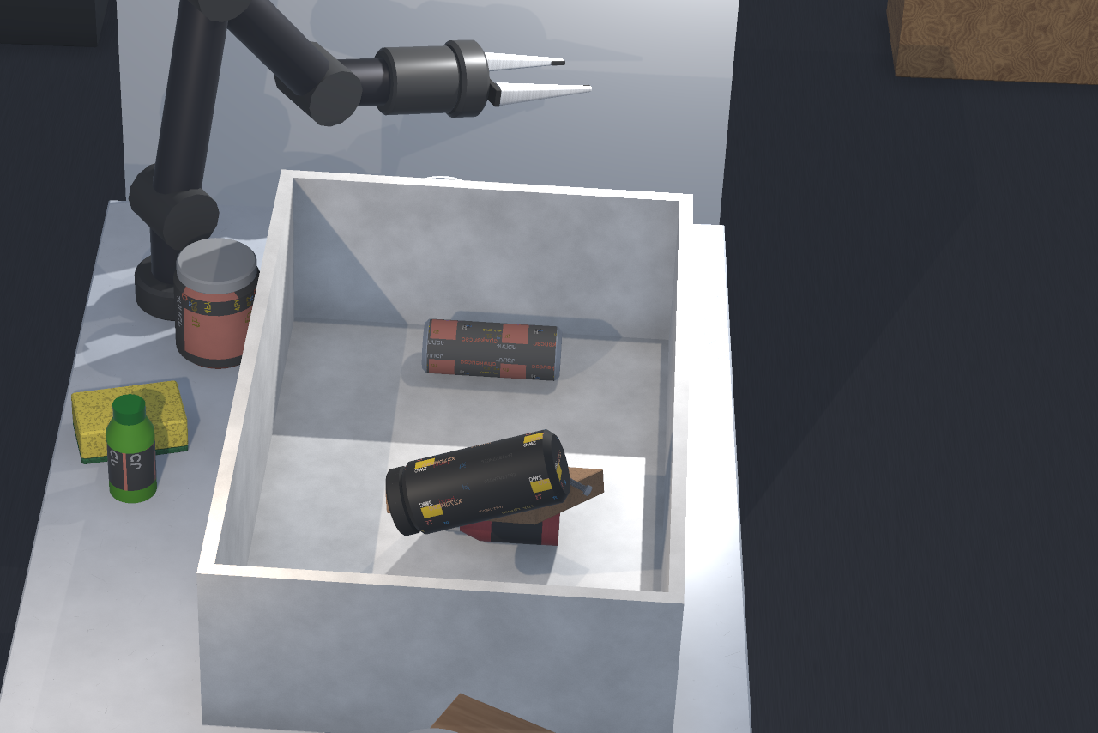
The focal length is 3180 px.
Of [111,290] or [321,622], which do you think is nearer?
[321,622]

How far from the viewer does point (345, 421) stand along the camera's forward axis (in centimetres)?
304.3

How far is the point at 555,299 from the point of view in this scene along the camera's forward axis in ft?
10.32

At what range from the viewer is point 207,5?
9.761ft

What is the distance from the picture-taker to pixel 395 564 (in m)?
2.88

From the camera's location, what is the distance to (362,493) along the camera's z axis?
2958mm

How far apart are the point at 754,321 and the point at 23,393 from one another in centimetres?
99.9

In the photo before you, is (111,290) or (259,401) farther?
(111,290)

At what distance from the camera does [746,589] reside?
12.905 feet

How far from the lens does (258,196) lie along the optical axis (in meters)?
3.56

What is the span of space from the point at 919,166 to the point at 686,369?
1929 mm

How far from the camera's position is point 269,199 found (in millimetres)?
3562

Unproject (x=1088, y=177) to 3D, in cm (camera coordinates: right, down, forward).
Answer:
(79.9, -28.0, 470.5)

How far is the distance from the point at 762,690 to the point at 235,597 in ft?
4.24

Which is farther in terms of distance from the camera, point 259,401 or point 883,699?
point 883,699

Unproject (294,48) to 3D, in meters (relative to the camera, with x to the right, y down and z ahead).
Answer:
(-0.251, -0.313, 3.135)

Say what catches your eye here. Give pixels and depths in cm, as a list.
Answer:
- can (491, 349): 307.3 cm
- sponge (100, 414): 298.2 cm

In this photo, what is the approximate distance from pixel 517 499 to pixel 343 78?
2.182ft
